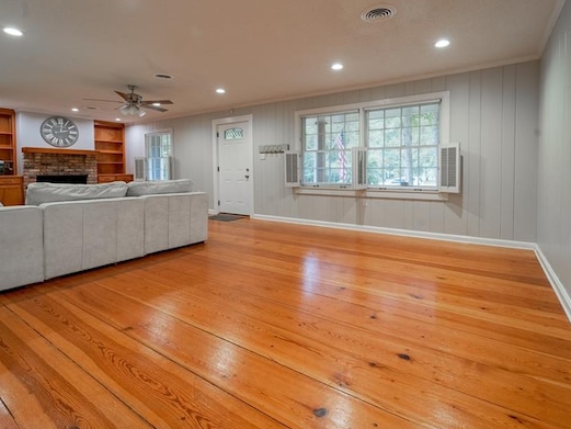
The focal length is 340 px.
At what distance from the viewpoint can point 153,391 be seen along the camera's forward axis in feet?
5.16

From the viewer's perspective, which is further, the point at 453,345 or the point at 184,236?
the point at 184,236

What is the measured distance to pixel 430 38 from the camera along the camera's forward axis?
11.7 feet

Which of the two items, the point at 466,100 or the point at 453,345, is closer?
the point at 453,345

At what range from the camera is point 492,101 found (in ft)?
14.4

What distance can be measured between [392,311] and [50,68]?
16.9 feet

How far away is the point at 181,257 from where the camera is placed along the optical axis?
406 cm

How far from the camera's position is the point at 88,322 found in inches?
91.5

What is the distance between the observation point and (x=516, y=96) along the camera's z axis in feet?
13.8

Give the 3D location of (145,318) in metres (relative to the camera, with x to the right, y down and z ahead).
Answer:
(-0.95, 0.71, 2.37)

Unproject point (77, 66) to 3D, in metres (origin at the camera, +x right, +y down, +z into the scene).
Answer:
(-2.69, -1.92, 4.51)

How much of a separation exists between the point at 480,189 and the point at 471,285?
2.11 m

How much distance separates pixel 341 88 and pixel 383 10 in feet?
8.77

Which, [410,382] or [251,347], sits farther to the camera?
[251,347]

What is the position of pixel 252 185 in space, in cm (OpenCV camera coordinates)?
(-67, -59, 712)

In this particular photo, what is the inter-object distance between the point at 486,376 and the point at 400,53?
3.57m

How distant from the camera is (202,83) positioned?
214 inches

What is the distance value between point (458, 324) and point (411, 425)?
1.10m

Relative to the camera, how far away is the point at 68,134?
8494mm

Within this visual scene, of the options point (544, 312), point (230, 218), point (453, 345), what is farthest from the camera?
point (230, 218)

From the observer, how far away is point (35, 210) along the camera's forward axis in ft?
9.99

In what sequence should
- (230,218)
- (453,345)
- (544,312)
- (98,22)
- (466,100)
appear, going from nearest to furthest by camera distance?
(453,345), (544,312), (98,22), (466,100), (230,218)

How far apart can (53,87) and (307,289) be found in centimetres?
549
